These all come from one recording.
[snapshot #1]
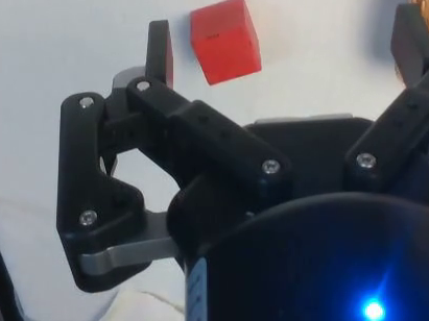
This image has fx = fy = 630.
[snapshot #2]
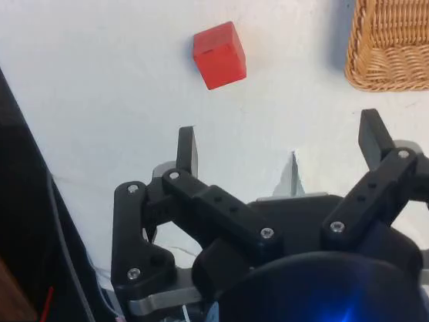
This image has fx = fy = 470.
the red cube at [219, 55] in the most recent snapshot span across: 5.8 centimetres
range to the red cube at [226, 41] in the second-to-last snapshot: 52.1 centimetres
